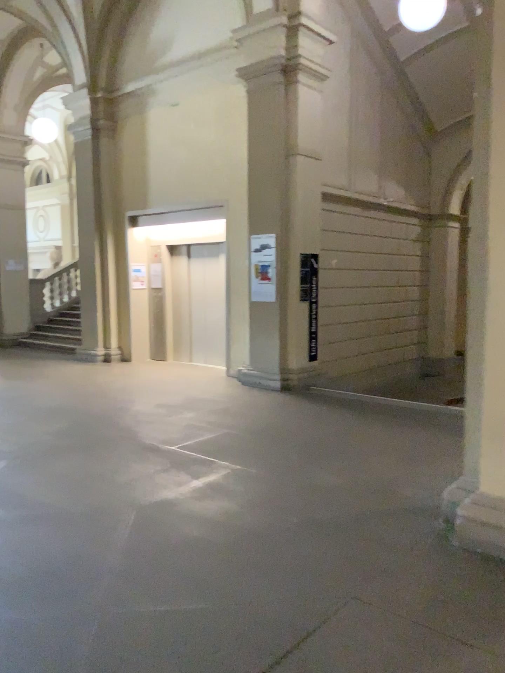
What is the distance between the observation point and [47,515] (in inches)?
137

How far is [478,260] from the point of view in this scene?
309 cm

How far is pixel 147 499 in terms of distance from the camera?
3711mm

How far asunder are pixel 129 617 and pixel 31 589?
56cm

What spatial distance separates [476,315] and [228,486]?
79.2 inches

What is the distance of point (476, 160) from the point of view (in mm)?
3172

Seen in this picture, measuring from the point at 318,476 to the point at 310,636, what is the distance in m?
1.87

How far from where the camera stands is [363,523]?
10.9 feet

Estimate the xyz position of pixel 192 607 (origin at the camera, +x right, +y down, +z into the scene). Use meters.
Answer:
(-0.27, 1.22, 2.50)

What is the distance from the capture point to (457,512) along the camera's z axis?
310cm

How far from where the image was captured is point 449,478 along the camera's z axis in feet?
13.4

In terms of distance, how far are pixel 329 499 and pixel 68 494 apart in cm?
176

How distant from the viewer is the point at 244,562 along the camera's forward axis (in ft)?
9.45

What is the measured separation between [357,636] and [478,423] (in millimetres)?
1429

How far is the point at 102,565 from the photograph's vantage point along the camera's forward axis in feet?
9.37

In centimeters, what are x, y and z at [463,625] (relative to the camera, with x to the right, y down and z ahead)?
(88, 122, 234)

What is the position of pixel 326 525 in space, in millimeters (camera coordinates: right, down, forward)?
(427, 1127, 3299)
